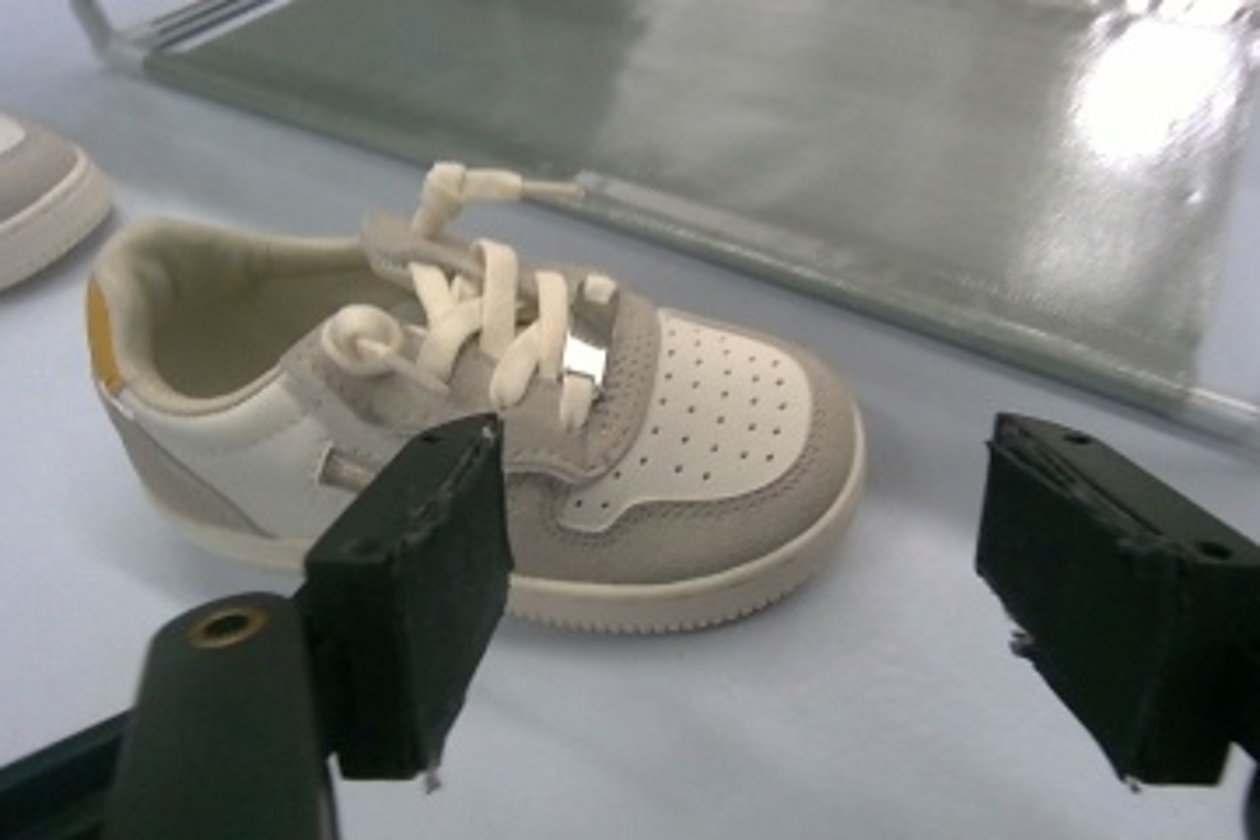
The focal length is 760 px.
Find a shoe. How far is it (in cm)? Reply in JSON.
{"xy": [365, 327], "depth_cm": 12.9}
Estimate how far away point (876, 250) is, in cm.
24.4
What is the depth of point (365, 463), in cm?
14.1
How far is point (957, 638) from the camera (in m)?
0.164
